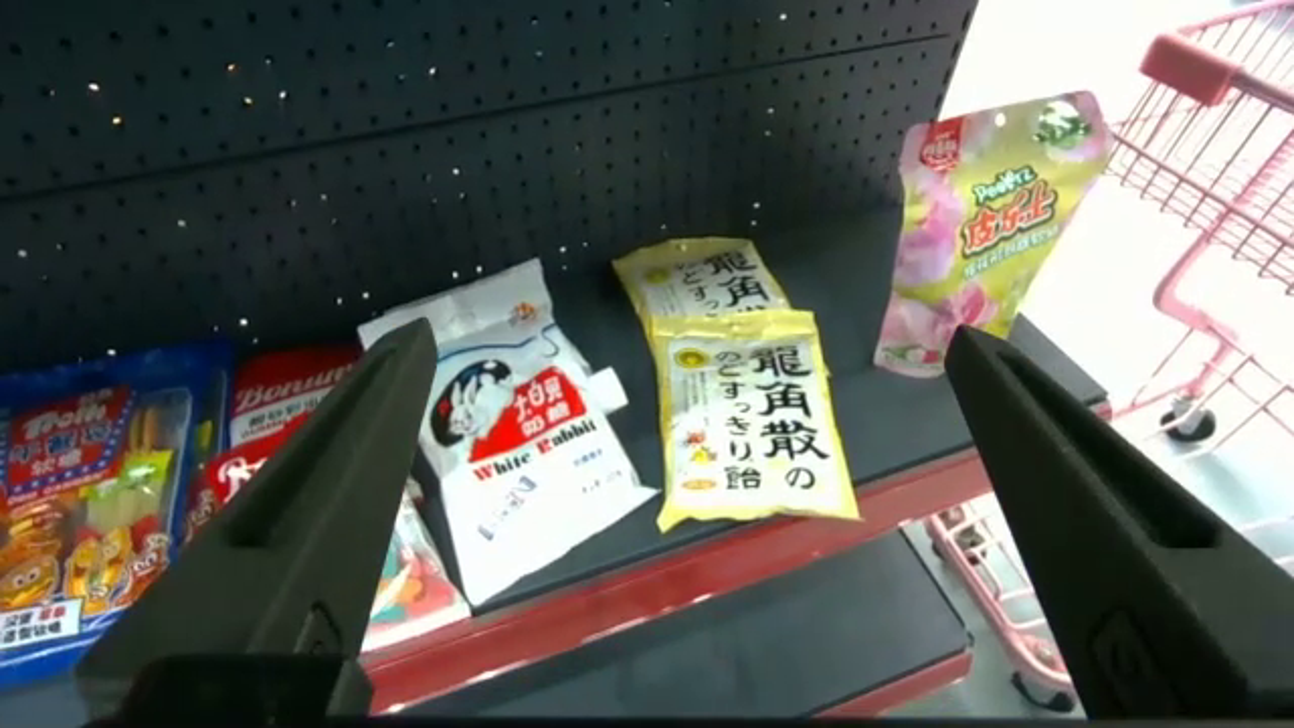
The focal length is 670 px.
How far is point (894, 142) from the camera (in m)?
0.625
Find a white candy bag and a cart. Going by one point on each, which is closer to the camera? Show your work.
White candy bag: at (518, 443), depth ≈ 43.7 cm
Cart: at (1202, 158), depth ≈ 48.3 cm
Compare the depths: 43.7 < 48.3
Answer: white candy bag
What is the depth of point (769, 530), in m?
0.435
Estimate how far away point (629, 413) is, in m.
0.490
